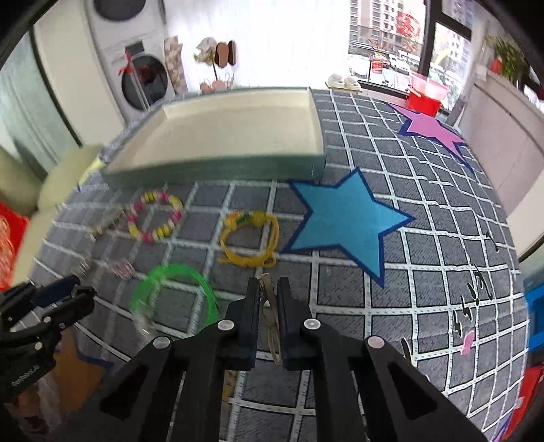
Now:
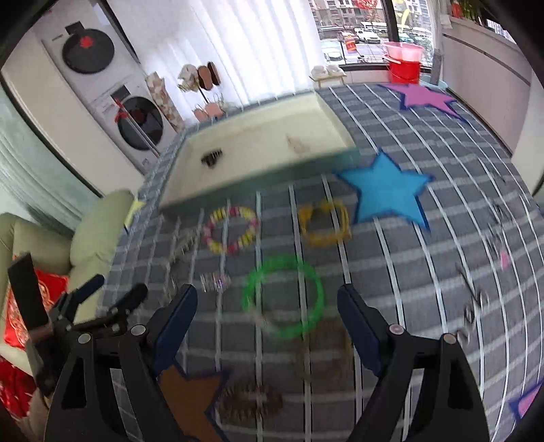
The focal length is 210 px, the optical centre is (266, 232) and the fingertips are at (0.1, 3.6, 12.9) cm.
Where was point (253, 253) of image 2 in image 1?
[163, 250]
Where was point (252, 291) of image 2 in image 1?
[146, 294]
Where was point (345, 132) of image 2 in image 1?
[320, 136]
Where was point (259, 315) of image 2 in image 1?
[144, 321]
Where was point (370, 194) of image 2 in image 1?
[320, 219]
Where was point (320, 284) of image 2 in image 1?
[212, 313]
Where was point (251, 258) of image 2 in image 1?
[157, 256]
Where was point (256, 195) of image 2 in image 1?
[193, 185]
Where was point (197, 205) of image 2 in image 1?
[137, 180]
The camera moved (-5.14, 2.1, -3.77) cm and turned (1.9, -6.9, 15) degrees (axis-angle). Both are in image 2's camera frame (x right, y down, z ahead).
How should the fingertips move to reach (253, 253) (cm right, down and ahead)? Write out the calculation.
Same point in image 1: (163, 250)
Lens distortion: too large to triangulate
Depth by eye ~ 22.5 cm
Right of the camera = (x - centre x) * depth / focal length = (253 - 266) * 22.5 / 210 = -1.4 cm
Down from the camera = (y - centre y) * depth / focal length = (253 - 232) * 22.5 / 210 = 2.2 cm
From the fingertips = (right, down, depth) - fingertips = (-1.4, 2.2, 22.5) - (0.1, 3.6, 12.9) = (-1.5, -1.4, 9.6) cm
Would closing now pinch that exact spot? no
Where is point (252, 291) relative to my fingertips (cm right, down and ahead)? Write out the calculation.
Same point in image 1: (146, 294)
Lens distortion: too large to triangulate
Depth by eye ~ 19.4 cm
Right of the camera ~ -1.3 cm
Down from the camera ~ 5.7 cm
From the fingertips = (right, down, depth) - fingertips = (-1.3, 5.7, 19.4) - (0.1, 3.6, 12.9) = (-1.4, 2.1, 6.5) cm
Would closing now pinch that exact spot? no
